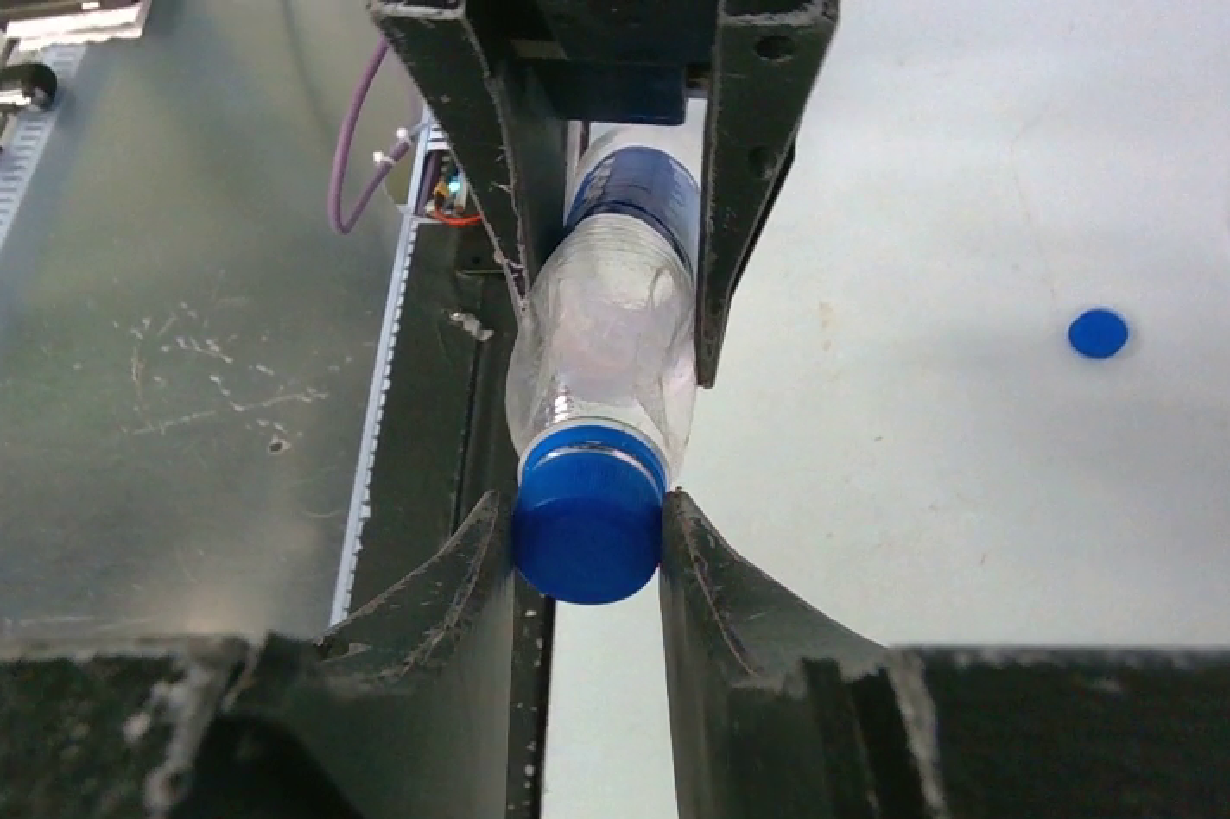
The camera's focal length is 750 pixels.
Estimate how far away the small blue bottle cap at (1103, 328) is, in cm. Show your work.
Physical size ≈ 3.4 cm
Endpoints: (1079, 353), (1118, 314)
Apparent size = sqrt((1118 - 1079)^2 + (353 - 314)^2) = 55 px
Depth = focal length * physical size / apparent size = 750 * 3.4 / 55 = 46.4 cm
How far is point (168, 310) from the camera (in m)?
0.546
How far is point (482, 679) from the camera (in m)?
0.085
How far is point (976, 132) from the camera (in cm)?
52.8
